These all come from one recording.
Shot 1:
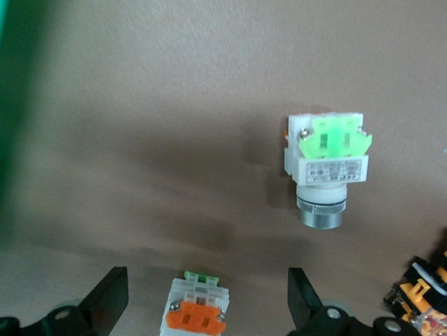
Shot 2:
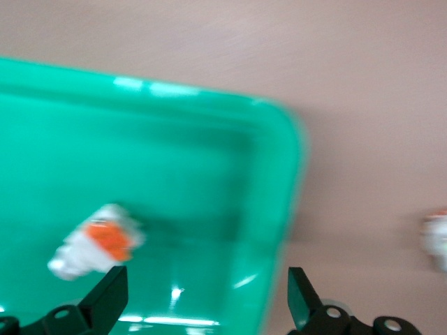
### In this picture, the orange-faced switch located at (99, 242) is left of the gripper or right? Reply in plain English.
My answer: left.

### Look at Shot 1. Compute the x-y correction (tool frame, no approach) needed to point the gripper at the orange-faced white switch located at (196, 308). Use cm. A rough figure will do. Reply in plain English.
Correction is 1 cm to the left and 3 cm down.

